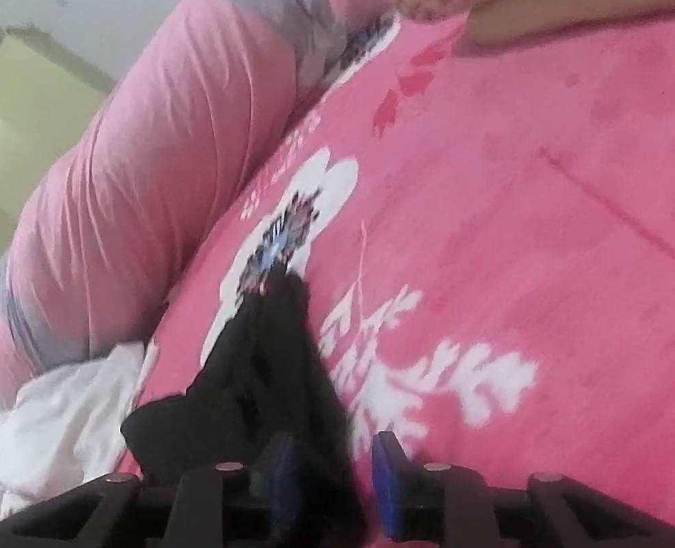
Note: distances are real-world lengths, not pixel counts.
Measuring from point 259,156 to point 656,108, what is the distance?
0.656m

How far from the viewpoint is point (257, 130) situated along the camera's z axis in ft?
2.425

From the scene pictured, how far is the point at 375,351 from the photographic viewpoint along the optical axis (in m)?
0.225

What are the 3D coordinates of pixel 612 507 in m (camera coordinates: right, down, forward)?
(0.048, 0.039, 0.072)

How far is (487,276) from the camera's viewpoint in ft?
0.640

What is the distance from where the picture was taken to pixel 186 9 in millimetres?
695

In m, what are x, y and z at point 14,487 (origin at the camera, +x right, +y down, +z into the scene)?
(-0.471, 0.297, 0.579)

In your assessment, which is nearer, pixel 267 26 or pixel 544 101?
pixel 544 101

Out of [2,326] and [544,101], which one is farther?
[2,326]

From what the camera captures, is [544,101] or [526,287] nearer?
[526,287]

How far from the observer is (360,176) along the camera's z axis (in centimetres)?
42.5

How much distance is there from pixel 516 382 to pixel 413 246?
12.8 centimetres

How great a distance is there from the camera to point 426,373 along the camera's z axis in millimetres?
186

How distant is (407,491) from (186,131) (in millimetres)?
687

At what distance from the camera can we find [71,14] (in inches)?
83.62

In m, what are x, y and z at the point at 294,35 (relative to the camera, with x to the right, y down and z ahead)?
(-0.064, -0.367, 0.718)

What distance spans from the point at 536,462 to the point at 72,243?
0.733 m

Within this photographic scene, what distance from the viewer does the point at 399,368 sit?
0.663 feet

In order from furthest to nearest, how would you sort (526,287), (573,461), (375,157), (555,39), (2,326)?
(2,326)
(375,157)
(555,39)
(526,287)
(573,461)

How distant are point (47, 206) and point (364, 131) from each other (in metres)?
0.522

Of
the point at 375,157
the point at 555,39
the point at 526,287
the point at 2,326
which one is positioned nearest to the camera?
the point at 526,287

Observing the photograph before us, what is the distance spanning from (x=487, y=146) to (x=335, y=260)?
0.133m

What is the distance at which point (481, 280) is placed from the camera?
0.196m
